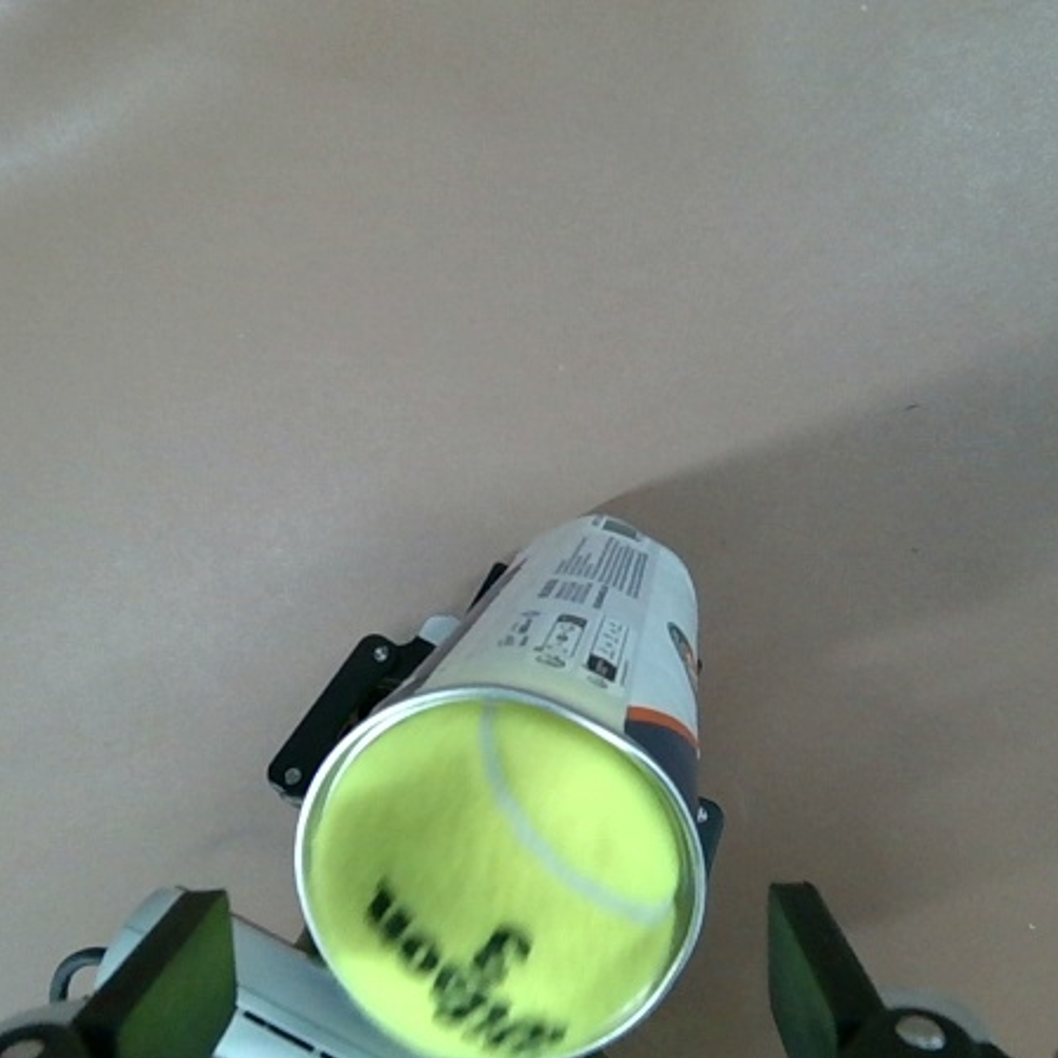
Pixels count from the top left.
Prompt: Grasp planning: width of the yellow tennis ball at pixel (491, 858)? Use a full sentence.
Response: The width of the yellow tennis ball at pixel (491, 858) is 6.3 cm.

Prompt: Can you tell how far the yellow tennis ball at pixel (491, 858) is from the camera? Use a full sentence.
Response: In this image, the depth of the yellow tennis ball at pixel (491, 858) is roughly 15.3 cm.

